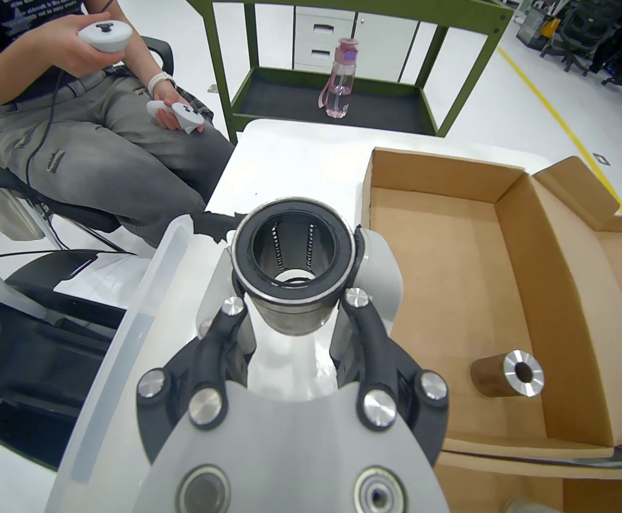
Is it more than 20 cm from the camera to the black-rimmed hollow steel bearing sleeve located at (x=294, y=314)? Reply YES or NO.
NO
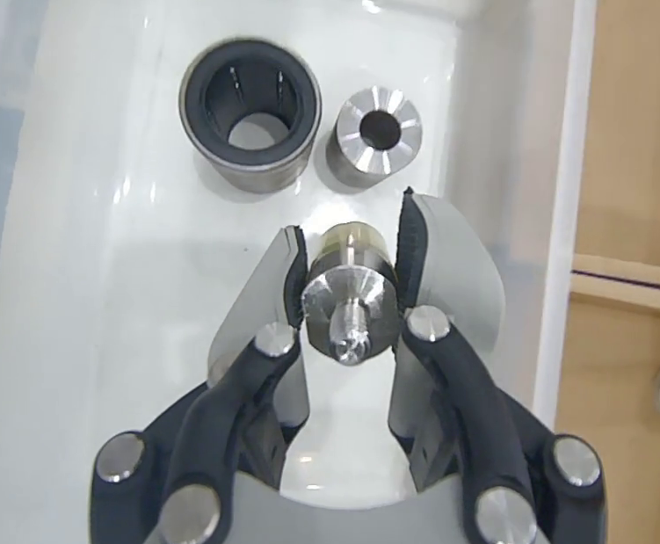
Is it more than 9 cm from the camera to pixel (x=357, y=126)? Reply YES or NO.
YES
